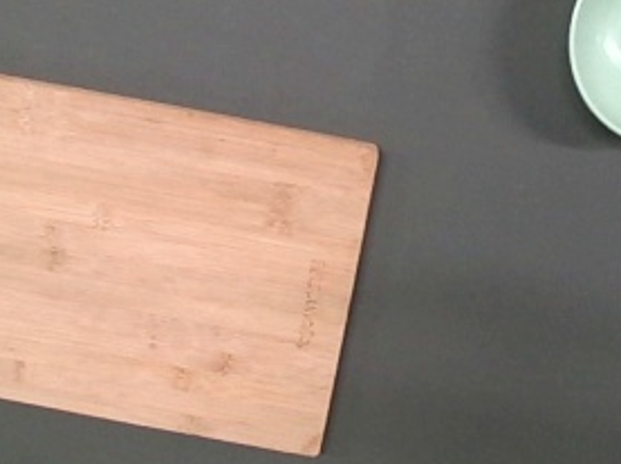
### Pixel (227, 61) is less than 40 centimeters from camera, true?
No.

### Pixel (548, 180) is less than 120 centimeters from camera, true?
Yes.

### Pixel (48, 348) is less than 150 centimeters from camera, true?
Yes.

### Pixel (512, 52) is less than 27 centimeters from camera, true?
No.

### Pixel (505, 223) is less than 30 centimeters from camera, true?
No.

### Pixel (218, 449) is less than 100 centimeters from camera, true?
Yes.

